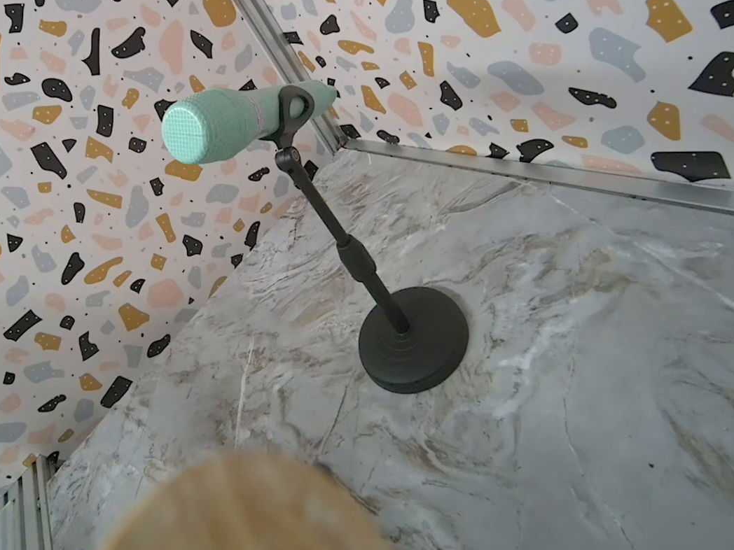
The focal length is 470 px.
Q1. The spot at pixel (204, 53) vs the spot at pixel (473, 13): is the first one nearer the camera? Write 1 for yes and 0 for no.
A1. 0

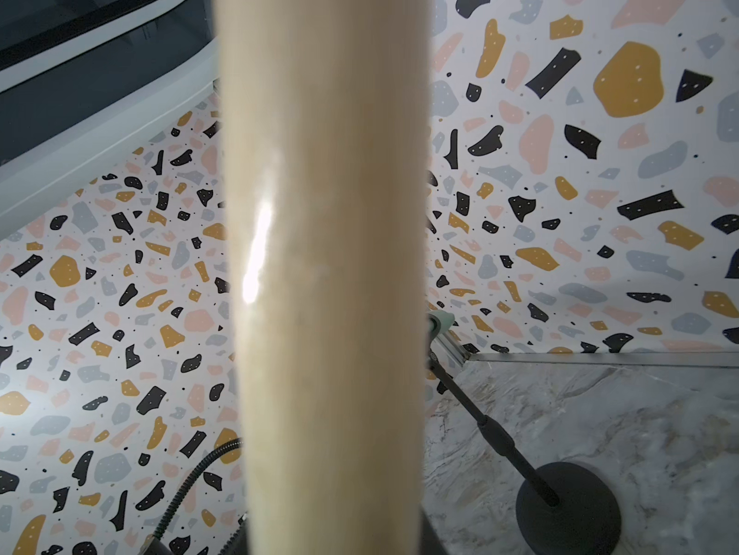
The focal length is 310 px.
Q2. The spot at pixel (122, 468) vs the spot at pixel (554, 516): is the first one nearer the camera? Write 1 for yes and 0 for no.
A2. 0

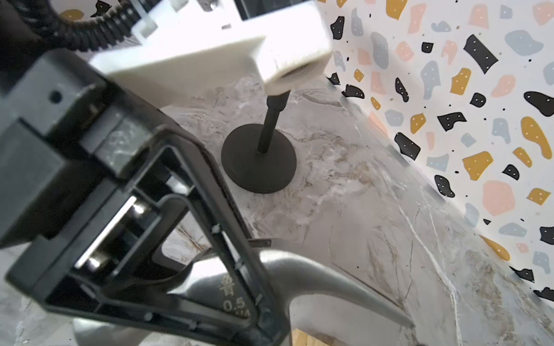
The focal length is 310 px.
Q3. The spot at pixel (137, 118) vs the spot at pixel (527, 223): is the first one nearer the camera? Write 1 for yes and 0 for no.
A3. 1

